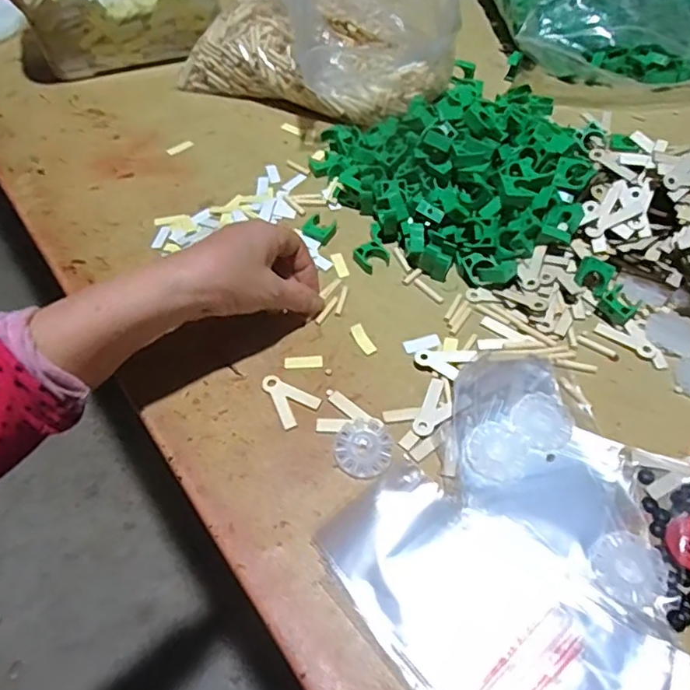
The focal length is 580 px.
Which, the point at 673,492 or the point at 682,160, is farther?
the point at 682,160

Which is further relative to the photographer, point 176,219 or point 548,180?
point 176,219

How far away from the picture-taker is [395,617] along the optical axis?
0.33m

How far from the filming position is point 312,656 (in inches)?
12.29

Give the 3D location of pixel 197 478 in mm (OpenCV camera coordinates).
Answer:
(-95, 86, 374)

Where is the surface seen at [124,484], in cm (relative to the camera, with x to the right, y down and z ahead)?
(-41.4, 26.2, 109.9)

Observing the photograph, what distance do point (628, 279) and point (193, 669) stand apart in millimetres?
885

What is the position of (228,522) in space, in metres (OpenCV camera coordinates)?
(-0.071, 0.108, 0.357)

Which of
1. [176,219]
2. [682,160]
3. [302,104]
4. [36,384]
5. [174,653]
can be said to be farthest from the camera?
[174,653]

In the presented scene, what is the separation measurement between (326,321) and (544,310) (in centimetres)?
16.9

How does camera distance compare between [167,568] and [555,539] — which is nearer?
[555,539]

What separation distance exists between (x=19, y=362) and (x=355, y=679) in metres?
0.24

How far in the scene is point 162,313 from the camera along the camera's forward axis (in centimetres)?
34.8

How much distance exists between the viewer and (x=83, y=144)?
58.4cm

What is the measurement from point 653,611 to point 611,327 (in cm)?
20.3

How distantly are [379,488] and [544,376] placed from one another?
14.7 cm

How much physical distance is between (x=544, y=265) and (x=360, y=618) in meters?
0.30

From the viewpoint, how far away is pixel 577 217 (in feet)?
1.55

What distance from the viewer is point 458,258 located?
475 mm

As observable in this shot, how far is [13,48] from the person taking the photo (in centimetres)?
68.4

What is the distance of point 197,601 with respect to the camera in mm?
982

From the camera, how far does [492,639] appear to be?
31.3 centimetres

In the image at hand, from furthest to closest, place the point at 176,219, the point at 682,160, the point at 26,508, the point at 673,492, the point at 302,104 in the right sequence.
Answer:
the point at 26,508 → the point at 302,104 → the point at 176,219 → the point at 682,160 → the point at 673,492
